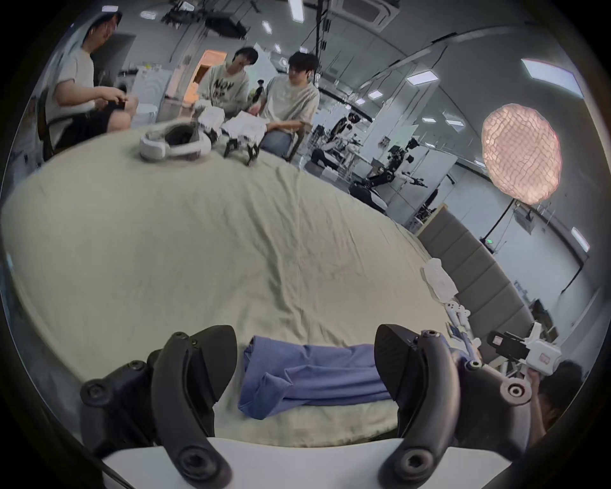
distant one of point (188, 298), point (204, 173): Point (204, 173).
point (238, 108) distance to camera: 111.9cm.
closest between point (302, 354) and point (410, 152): Point (302, 354).
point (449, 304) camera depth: 64.6cm.
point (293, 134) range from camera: 128.9cm.
